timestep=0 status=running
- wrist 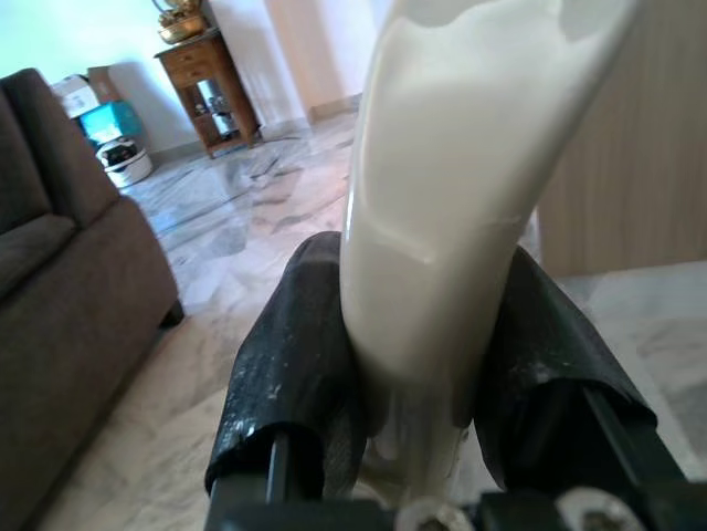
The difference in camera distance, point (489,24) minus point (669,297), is -35.7 inches.
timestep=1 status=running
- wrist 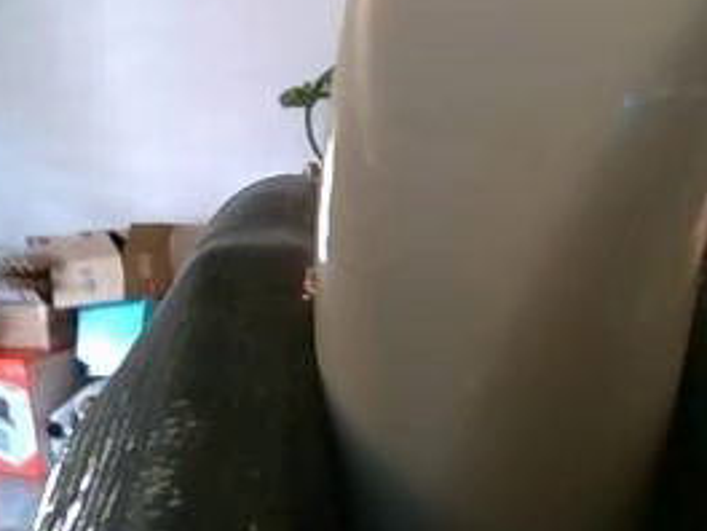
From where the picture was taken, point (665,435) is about 2.5 inches away.
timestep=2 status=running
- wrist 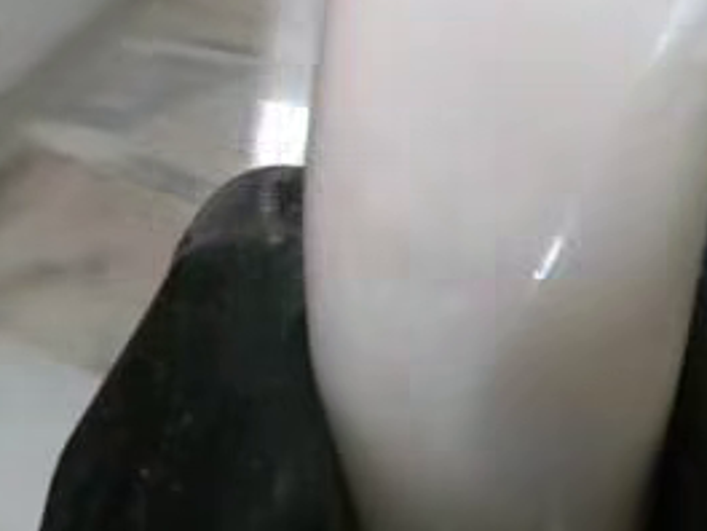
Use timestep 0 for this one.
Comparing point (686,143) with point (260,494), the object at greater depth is point (686,143).
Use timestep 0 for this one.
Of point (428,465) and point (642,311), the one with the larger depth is point (642,311).
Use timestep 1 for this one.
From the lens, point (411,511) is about 2.5 inches away.
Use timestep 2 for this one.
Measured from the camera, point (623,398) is 2.4 inches away.
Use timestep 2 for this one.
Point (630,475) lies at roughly 2.5 inches from the camera.
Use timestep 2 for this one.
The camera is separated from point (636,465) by 2.5 inches.
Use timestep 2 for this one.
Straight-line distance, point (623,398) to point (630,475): 0.2 inches.
